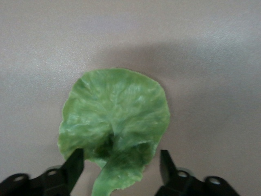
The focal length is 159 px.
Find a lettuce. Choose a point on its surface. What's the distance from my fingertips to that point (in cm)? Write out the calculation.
Where the fingertips would meet: pixel (121, 159), depth: about 16.4 cm
Lettuce: pixel (114, 123), depth: about 15.2 cm
Ahead = object depth - fingertip depth = 15.2 - 16.4 = -1.2 cm
Right of the fingertips: about -0.6 cm
Down from the fingertips: about -4.0 cm
Straight-line distance = sqrt(ahead^2 + right^2 + down^2) = sqrt((-1.2)^2 + (-0.6)^2 + (-4.0)^2) = 4.2 cm
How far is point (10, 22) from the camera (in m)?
0.143
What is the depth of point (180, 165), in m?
0.182
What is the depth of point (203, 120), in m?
0.172
